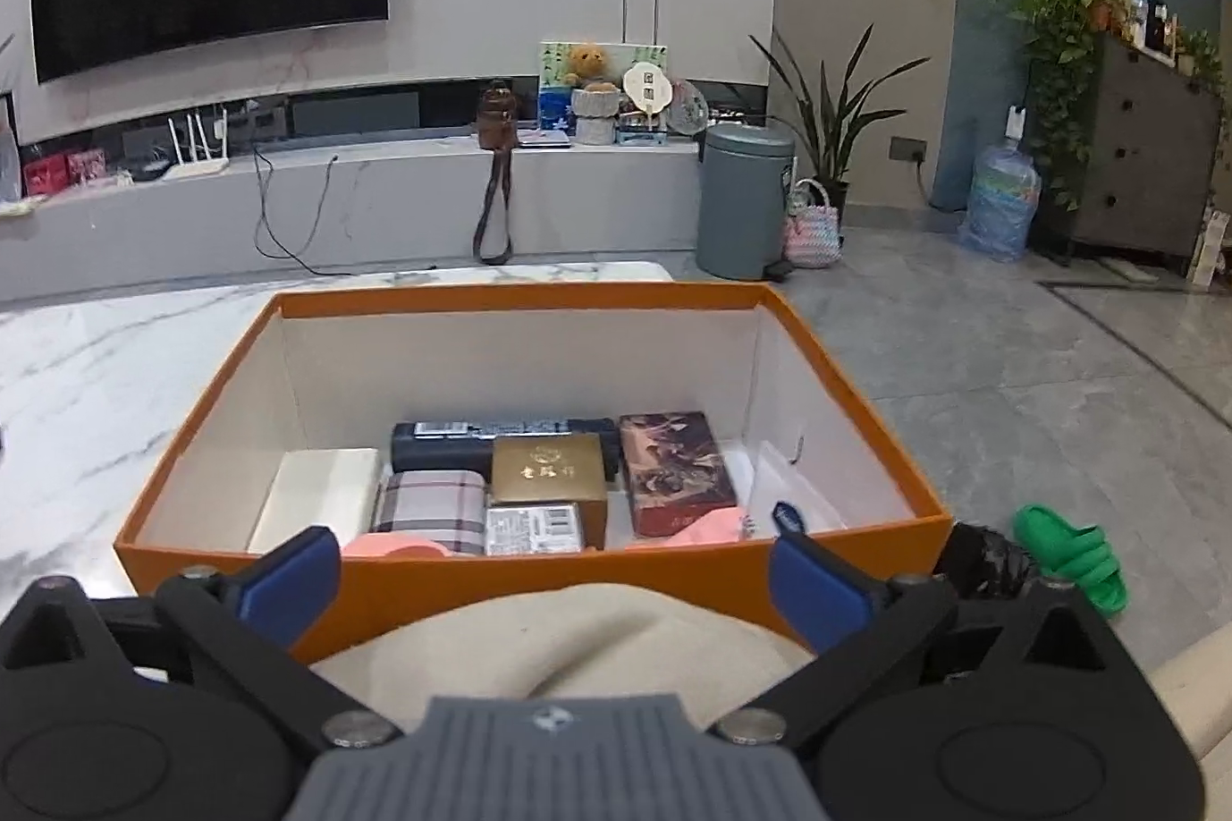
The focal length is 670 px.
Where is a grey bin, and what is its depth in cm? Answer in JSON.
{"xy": [744, 159], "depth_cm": 164.8}
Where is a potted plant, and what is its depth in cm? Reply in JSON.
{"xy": [828, 131], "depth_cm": 191.4}
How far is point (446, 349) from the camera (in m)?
0.393
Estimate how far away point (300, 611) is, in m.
0.102
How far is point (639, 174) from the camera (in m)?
1.857
